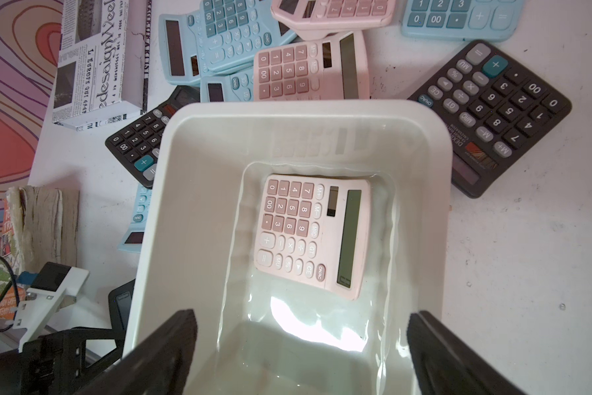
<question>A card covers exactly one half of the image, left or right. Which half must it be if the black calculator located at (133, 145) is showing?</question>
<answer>right</answer>
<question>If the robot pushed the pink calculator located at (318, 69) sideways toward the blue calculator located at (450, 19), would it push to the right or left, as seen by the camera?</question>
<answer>right</answer>
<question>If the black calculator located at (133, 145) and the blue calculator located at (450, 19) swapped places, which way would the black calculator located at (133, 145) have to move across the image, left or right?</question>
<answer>right</answer>
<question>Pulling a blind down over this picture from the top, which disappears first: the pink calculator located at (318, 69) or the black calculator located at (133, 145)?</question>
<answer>the pink calculator</answer>
